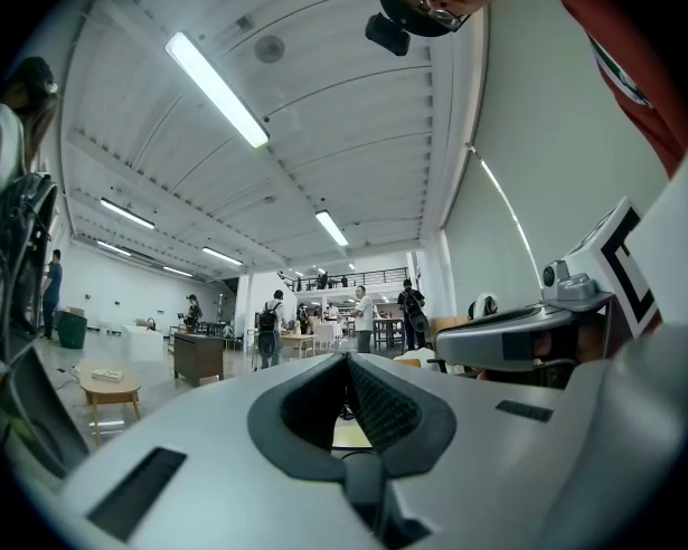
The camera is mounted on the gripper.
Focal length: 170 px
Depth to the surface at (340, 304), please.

488.8 cm

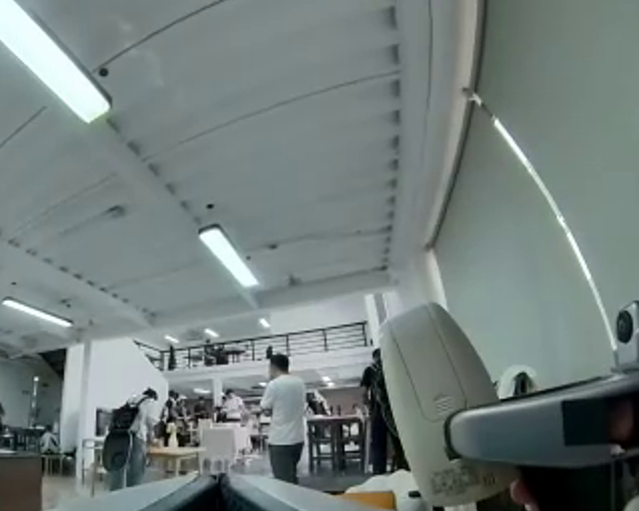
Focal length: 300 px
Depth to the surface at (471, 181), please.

232.0 cm

